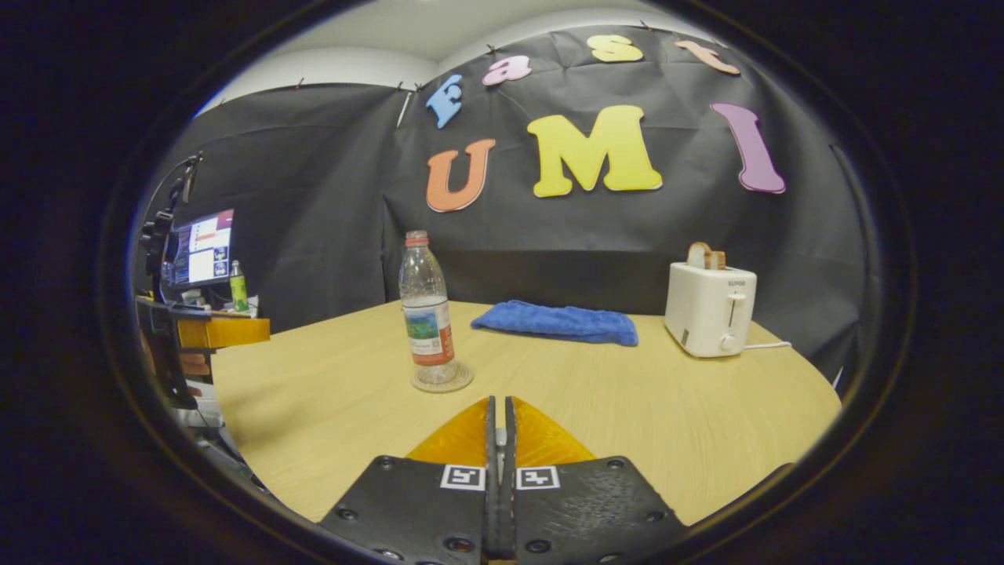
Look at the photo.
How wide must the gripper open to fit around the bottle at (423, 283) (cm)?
5.4 centimetres

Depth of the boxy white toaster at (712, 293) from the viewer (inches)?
11.6 inches

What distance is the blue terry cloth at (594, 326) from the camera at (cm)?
48.1 centimetres

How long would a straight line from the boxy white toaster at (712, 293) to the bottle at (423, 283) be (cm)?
42.1 centimetres

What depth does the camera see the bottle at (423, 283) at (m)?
0.282 metres

